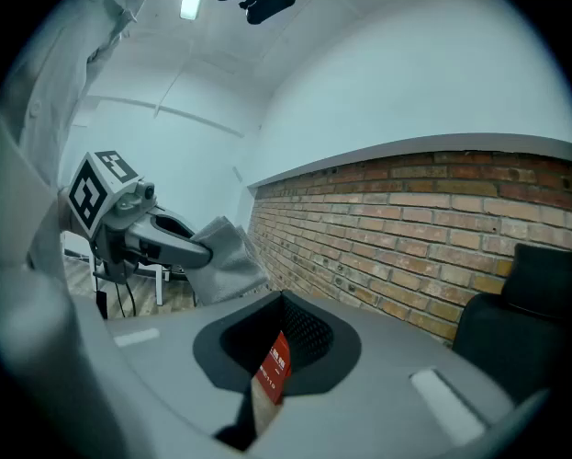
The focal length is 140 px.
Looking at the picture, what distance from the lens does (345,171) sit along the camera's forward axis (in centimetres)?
69.7

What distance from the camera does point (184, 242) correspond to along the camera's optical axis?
5.87 inches

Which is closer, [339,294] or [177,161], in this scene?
[339,294]

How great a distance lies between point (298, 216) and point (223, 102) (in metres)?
1.984

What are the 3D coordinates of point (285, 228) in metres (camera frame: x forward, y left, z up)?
(1.095, 0.007, 0.007)

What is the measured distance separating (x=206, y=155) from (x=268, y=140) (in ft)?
2.645

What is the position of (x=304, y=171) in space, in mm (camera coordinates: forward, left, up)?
(894, -126, 393)

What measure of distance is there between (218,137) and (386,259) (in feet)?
6.891

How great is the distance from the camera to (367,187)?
0.583m

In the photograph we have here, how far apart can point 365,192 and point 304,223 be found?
0.435 metres

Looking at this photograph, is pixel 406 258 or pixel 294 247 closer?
pixel 406 258

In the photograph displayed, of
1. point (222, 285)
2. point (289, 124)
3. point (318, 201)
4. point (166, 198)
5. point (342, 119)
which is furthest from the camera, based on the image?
point (166, 198)

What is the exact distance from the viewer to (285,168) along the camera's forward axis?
3.147 ft

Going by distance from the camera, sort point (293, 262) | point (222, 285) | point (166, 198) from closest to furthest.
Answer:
point (222, 285), point (293, 262), point (166, 198)

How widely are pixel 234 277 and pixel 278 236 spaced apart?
38.62 inches

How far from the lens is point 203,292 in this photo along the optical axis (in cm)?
16.1

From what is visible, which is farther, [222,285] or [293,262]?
[293,262]

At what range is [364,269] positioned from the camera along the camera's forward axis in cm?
54.1

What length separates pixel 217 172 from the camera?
155.5 cm

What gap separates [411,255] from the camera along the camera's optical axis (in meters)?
0.399

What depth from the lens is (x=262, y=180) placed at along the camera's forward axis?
131.7 centimetres

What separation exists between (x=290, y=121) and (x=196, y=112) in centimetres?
133.8

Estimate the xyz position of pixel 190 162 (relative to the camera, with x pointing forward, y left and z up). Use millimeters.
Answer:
(1362, 1145, 801)
